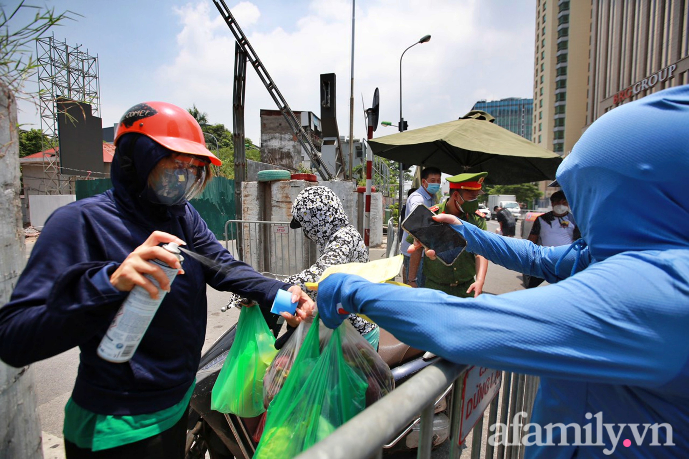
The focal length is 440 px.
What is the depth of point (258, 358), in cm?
119.7
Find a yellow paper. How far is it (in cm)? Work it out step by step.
Pixel: (365, 270)
Endpoints: (306, 282), (401, 265)
Apparent span = √((401 − 306)² + (282 − 265)²) = 97 px
Physical span ≈ 22.1 cm
Distance = focal length × physical span ÷ apparent span = 440 × 22.1 ÷ 97 = 100.2 cm
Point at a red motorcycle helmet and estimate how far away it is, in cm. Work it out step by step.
Pixel: (166, 128)
Endpoints: (125, 111), (222, 161)
Apparent span = √((222 − 125)² + (161 − 111)²) = 109 px
Physical span ≈ 24.0 cm
Distance = focal length × physical span ÷ apparent span = 440 × 24.0 ÷ 109 = 96.9 cm
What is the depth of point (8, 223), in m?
1.09
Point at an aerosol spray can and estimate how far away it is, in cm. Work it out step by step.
Pixel: (135, 315)
Endpoints: (107, 359), (177, 245)
Apparent span = √((177 − 107)² + (359 − 245)²) = 134 px
Physical span ≈ 24.7 cm
Distance = focal length × physical span ÷ apparent span = 440 × 24.7 ÷ 134 = 81.1 cm
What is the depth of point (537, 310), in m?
0.62
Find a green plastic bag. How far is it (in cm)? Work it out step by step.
Pixel: (245, 366)
Endpoints: (233, 413), (259, 308)
Apparent span = √((259 − 233)² + (413 − 308)²) = 108 px
Physical span ≈ 29.3 cm
Distance = focal length × physical span ÷ apparent span = 440 × 29.3 ÷ 108 = 119.4 cm
